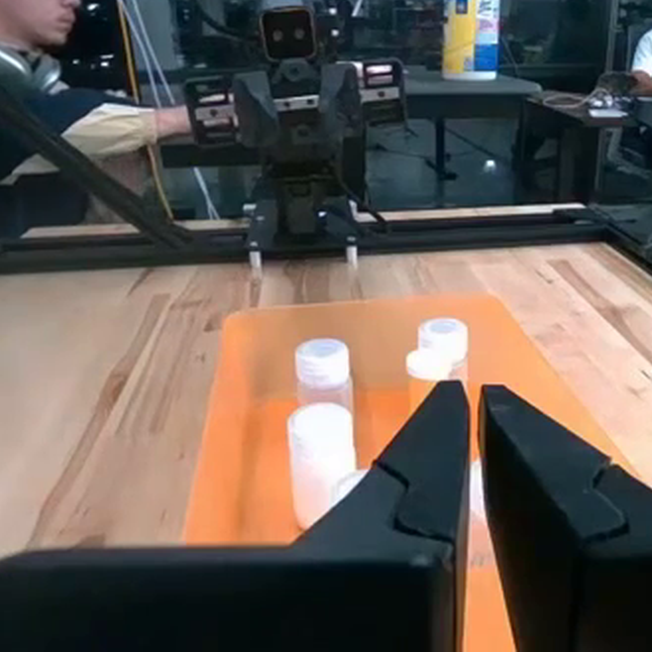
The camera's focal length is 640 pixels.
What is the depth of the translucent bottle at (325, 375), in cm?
38.9
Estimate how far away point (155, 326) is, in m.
0.57
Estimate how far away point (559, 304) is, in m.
0.61
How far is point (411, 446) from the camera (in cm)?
8.0
